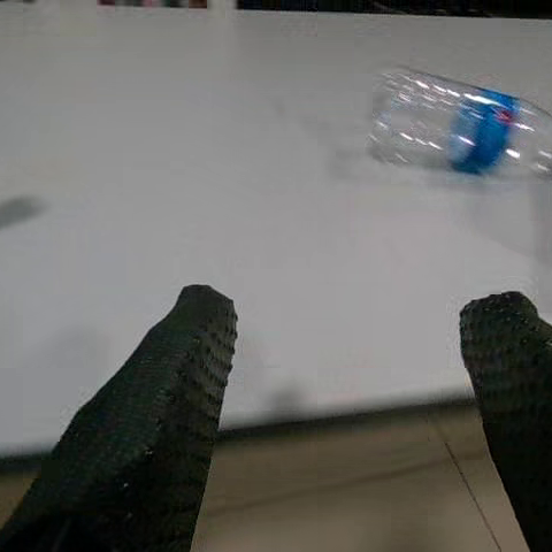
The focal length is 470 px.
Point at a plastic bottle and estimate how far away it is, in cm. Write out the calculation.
Pixel: (434, 121)
Endpoints: (463, 172), (474, 86)
Apparent span = √((474 - 463)² + (172 - 86)²) = 87 px
True span ≈ 5.4 cm
Depth = focal length · true span / apparent span = 470 · 5.4 / 87 = 29.2 cm
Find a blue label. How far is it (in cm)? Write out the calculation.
Pixel: (482, 123)
Endpoints: (467, 172), (493, 91)
Apparent span = √((493 - 467)² + (172 - 91)²) = 85 px
True span ≈ 5.2 cm
Depth = focal length · true span / apparent span = 470 · 5.2 / 85 = 28.8 cm
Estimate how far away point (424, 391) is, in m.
0.175
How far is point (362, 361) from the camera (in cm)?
18.3
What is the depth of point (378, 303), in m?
0.210
